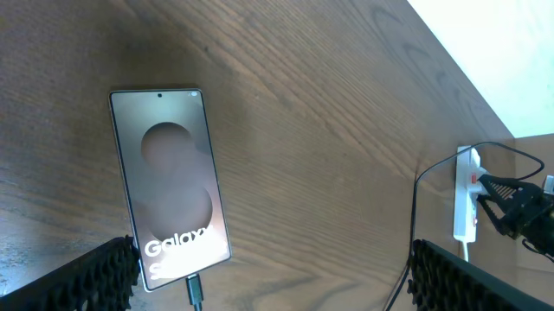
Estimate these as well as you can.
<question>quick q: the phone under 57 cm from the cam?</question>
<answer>yes</answer>
